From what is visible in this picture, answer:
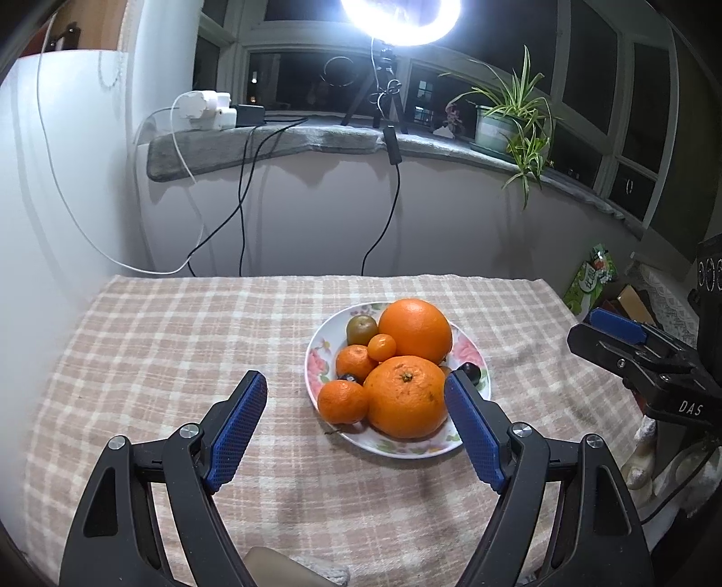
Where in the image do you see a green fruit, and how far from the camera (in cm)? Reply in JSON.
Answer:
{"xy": [361, 328], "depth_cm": 26.7}

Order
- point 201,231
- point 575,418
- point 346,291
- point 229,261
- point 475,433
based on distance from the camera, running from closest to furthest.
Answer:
point 475,433, point 575,418, point 346,291, point 201,231, point 229,261

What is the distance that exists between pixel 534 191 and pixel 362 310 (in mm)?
523

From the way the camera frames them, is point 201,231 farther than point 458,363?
Yes

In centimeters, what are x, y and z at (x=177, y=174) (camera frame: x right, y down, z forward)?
(-32.2, -22.3, 38.3)

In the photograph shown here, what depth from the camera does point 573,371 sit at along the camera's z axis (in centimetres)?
29.4

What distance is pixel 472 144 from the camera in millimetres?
539

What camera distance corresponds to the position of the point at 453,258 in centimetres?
60.8

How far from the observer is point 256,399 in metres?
0.103

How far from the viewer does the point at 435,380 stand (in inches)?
7.88

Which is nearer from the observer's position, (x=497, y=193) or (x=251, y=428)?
(x=251, y=428)

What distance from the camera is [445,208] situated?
523 mm

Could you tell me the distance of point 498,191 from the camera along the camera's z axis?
1.658 ft

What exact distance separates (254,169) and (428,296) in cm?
35.9

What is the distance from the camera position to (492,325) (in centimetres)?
35.8

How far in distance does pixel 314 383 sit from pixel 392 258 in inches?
16.07

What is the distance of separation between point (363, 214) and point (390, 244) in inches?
3.60

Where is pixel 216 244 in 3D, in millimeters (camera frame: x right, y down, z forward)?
(-280, -110, 498)

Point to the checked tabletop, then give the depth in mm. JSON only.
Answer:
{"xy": [180, 343], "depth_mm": 266}
